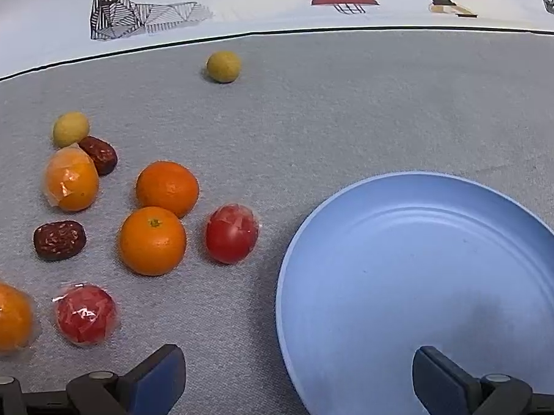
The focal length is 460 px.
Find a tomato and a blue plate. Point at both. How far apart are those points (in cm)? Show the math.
Tomato: pixel (231, 230), depth ≈ 24.6 cm
Blue plate: pixel (405, 261), depth ≈ 26.8 cm
Gap across the image ≈ 10.2 cm
Depth gap = 26.8 - 24.6 = 2.2 cm
Distance = sqrt(gap across the image^2 + depth gap^2) = sqrt(10.2^2 + 2.2^2) = 10.4 cm
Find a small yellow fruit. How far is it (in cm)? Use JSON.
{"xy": [72, 126], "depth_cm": 28.1}
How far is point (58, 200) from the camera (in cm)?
24.8
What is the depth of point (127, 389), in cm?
9.9
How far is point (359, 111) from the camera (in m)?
0.354
